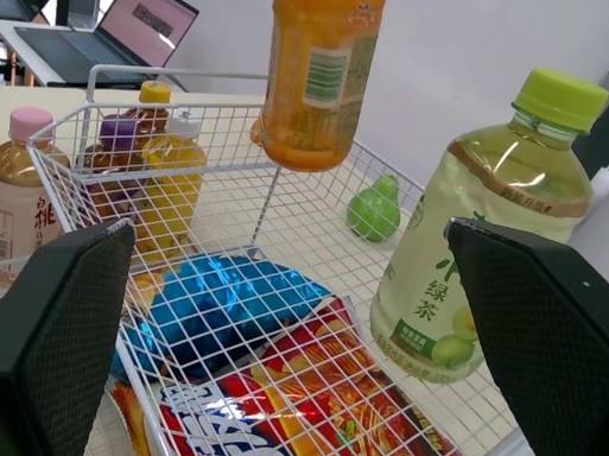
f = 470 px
1. quick check: the white cap at <183, 125> or the green pear at <373, 217> closer to cam?
the white cap
2. I'd like to know the width of the green pear at <373, 217>. [centimetres]
around 7.1 cm
3. The bottle at <513, 175> is how far from the camera in centimetres?
around 17.4 cm
